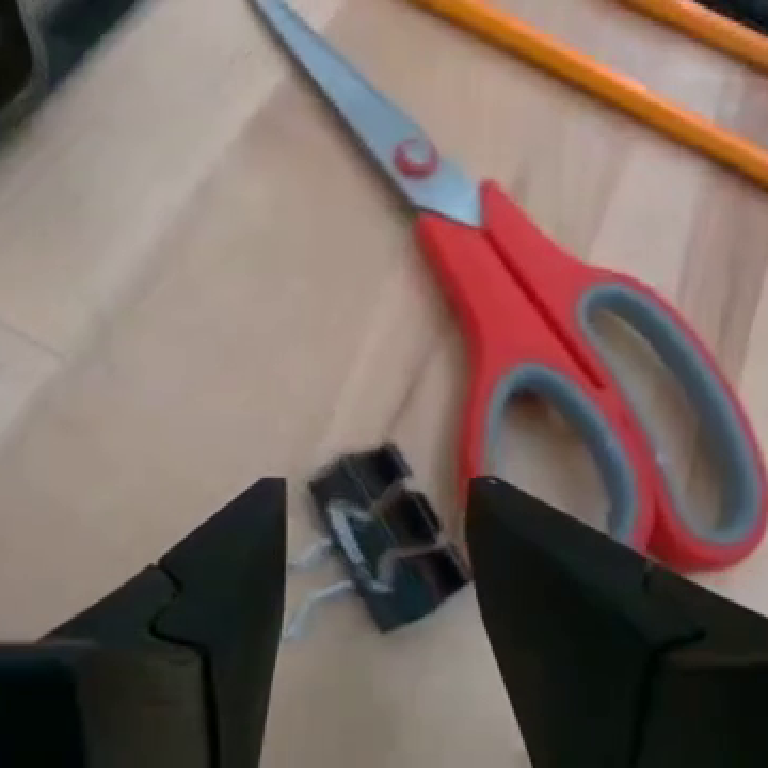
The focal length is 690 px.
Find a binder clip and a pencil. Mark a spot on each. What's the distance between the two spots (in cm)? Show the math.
Binder clip: pixel (387, 540), depth: about 13.2 cm
Pencil: pixel (530, 45), depth: about 19.7 cm
Offset in the image plane: about 13.6 cm
Depth offset = 19.7 - 13.2 = 6.5 cm
Distance = sqrt(offset in the image plane^2 + depth offset^2) = sqrt(13.6^2 + 6.5^2) = 15.1 cm
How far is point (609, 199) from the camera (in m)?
0.184
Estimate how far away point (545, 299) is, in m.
0.155
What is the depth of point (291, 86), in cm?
18.1
